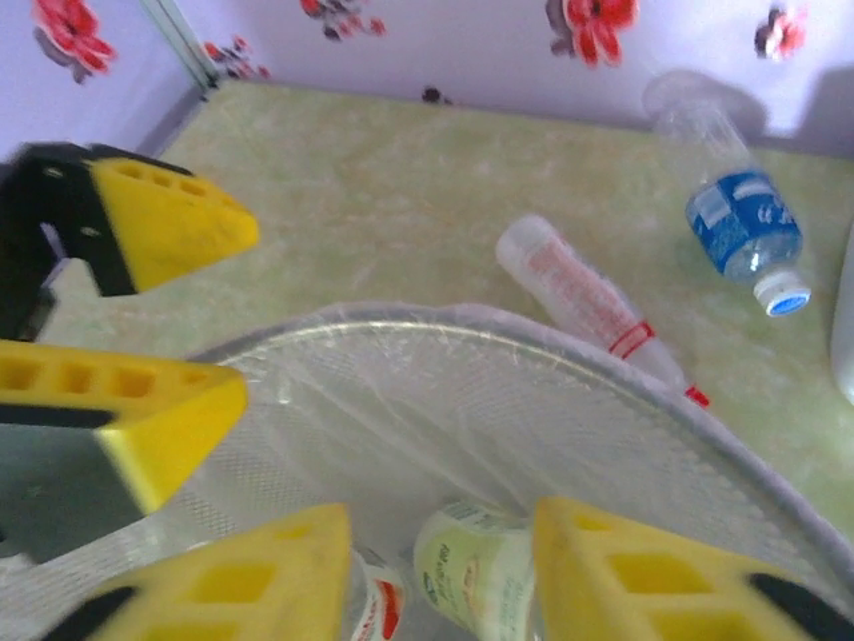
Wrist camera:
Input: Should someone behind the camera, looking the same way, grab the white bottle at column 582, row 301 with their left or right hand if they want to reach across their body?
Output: left
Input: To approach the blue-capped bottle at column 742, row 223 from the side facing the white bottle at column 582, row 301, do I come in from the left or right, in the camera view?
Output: left
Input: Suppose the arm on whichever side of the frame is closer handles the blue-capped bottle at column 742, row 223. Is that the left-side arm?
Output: no
